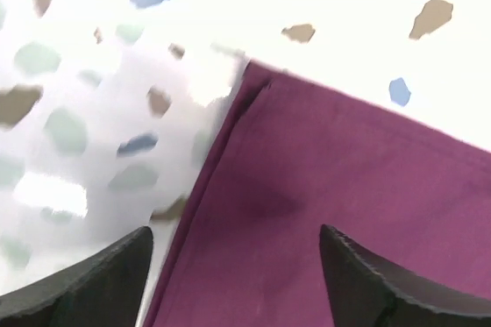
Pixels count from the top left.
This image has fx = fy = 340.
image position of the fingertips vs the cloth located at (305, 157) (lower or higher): Lower.
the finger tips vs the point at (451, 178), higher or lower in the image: Lower.
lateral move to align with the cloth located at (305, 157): 3.1 cm right.
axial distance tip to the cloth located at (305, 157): 3.0 cm.
